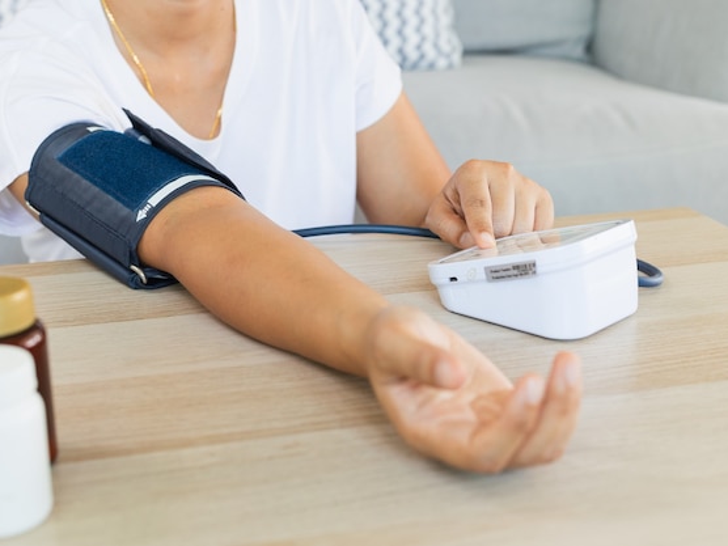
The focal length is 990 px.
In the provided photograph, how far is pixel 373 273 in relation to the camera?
86 centimetres

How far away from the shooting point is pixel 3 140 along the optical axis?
2.79 feet

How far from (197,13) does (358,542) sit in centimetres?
72

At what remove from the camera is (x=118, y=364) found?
26.5 inches

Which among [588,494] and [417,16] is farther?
[417,16]

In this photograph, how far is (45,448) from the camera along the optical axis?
1.58ft

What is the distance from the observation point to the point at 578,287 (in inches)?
28.1

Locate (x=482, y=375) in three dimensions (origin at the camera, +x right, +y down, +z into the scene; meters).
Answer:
(0.07, 0.06, 0.60)

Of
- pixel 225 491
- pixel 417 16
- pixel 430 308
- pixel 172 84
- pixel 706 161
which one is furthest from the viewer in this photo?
pixel 417 16

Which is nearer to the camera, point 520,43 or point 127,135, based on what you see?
point 127,135

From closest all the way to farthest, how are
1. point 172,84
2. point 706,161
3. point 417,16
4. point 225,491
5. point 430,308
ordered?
point 225,491 → point 430,308 → point 172,84 → point 706,161 → point 417,16

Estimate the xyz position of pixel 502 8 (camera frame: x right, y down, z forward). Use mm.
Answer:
(297, -569, 2132)

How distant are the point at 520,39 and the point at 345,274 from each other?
1591 mm

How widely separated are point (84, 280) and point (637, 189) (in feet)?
3.47

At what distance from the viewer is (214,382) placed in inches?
25.5

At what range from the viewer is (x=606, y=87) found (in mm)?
1855

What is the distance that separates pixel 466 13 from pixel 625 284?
1.49m

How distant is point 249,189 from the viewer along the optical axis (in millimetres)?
1148

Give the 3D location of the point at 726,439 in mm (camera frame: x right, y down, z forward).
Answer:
(211, 97, 579)

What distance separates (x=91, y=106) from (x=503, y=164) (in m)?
0.38

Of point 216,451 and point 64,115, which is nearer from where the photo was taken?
point 216,451

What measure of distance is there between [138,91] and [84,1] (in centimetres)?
11

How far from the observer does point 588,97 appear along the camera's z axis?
1774 mm
